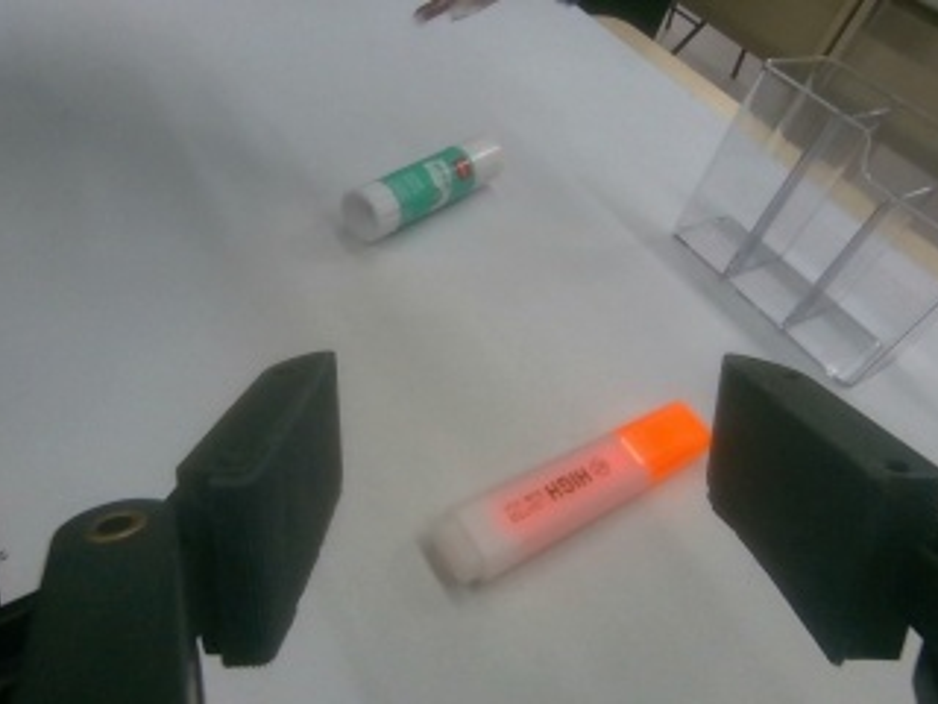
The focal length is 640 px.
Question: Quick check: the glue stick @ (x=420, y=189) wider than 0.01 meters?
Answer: Yes

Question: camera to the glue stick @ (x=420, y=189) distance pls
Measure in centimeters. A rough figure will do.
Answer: 30 centimeters

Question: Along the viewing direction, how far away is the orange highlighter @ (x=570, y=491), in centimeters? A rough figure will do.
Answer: 21 centimeters

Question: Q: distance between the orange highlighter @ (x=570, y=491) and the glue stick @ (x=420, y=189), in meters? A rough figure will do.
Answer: 0.16 meters

